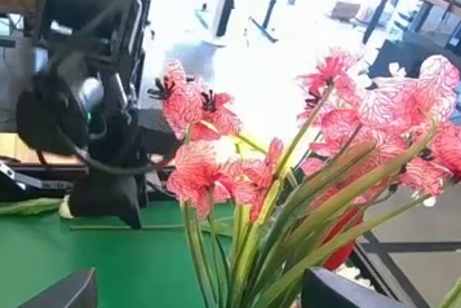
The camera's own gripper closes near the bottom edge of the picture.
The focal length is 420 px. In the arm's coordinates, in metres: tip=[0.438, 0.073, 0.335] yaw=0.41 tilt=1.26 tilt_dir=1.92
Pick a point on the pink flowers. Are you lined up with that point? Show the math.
Pink flowers: pixel (328, 143)
Spot straight below the gripper: below the picture
Gap right in the picture ≈ 0.063 m
Gap up in the picture ≈ 0.097 m
Picture right, in the arm's axes = (cos(yaw), sin(yaw)) = (cos(0.41), sin(0.41)) = (0.917, 0.399)
Picture up, in the arm's axes = (-sin(yaw), cos(yaw)) = (-0.399, 0.917)
Move = gap right × picture right + gap up × picture up = 0.063 × (0.917, 0.399) + 0.097 × (-0.399, 0.917) = (0.019, 0.114) m
Target = tip + move = (0.438, 0.073) + (0.019, 0.114) = (0.457, 0.187) m
Distance to move = √(0.019² + 0.114²) = 0.116 m
Lined up (within 0.02 m)? 0.116 ≥ 0.02, so no
